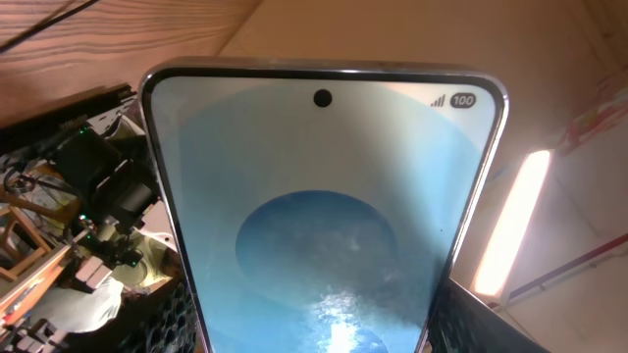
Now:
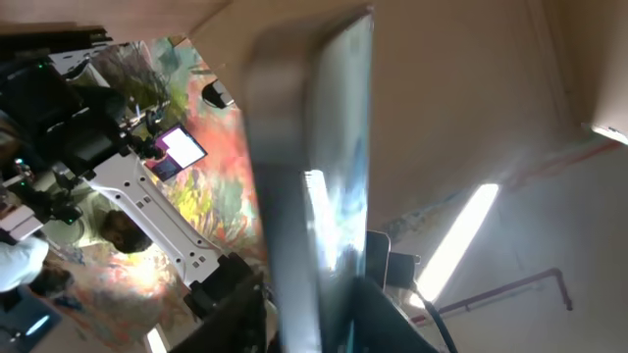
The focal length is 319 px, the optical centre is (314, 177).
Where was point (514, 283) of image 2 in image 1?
[592, 253]
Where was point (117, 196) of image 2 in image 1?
[166, 239]
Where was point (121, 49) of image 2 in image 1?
hidden
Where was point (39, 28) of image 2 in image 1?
[76, 99]
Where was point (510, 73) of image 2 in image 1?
[535, 31]
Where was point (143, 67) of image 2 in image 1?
hidden
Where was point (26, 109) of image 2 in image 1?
[77, 172]
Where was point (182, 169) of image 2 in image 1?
hidden
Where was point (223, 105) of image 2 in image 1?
hidden
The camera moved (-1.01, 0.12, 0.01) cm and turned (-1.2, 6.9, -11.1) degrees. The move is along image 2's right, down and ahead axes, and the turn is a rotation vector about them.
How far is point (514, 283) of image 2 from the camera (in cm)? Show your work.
Same point in image 1: (592, 253)
Lens distortion: small
Without the rotation = (592, 253) rotated by (1.2, -6.9, 11.1) degrees = (513, 284)
Parallax in x = 513 - 514 = -1 px, too small to triangulate
Depth: about 261.4 cm
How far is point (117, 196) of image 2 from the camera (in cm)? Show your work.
Same point in image 1: (166, 239)
Lens distortion: small
Without the rotation = (166, 239) rotated by (1.2, -6.9, 11.1) degrees = (108, 201)
Parallax in x = 108 - 117 = -9 px, too small to triangulate
Depth: about 38.8 cm
